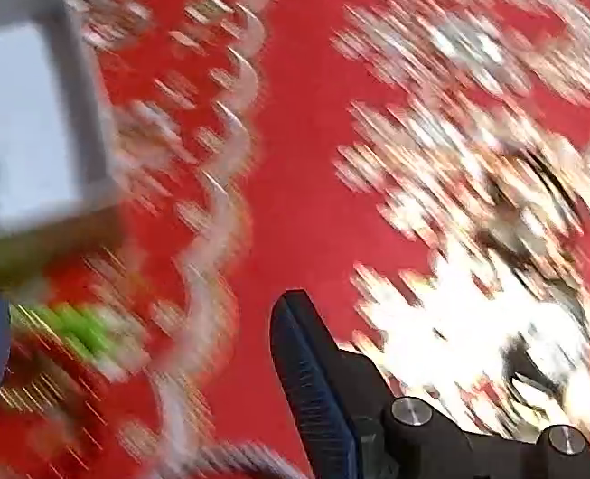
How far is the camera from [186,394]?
204mm

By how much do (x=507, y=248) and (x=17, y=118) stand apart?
10.48 inches

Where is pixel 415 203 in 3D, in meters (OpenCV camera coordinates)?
(0.059, -0.016, 0.266)

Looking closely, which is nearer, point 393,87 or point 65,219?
point 65,219

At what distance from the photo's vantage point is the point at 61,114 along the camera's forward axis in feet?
0.922

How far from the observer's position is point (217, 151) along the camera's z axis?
276 millimetres

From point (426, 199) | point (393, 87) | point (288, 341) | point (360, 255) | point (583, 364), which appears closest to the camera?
point (288, 341)

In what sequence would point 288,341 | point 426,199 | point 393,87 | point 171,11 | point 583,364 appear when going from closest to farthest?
point 288,341
point 583,364
point 426,199
point 393,87
point 171,11

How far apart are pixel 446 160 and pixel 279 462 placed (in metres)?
0.173

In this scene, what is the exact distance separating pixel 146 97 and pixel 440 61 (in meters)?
0.185

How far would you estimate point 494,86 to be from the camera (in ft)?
1.066

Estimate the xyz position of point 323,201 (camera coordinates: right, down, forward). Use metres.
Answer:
(0.014, -0.017, 0.263)

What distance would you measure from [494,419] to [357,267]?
0.089 meters

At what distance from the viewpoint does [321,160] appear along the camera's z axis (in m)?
0.278

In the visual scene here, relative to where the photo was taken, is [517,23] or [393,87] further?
[517,23]

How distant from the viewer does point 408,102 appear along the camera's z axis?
308 mm

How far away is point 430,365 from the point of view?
0.721 feet

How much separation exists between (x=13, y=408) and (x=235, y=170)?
0.493 ft

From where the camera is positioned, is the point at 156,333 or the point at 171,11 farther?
the point at 171,11

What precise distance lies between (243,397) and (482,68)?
25.1cm

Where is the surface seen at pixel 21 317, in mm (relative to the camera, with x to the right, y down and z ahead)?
(-102, 32, 193)

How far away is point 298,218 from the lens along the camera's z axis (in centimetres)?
25.6

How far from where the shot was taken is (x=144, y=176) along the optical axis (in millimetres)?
263
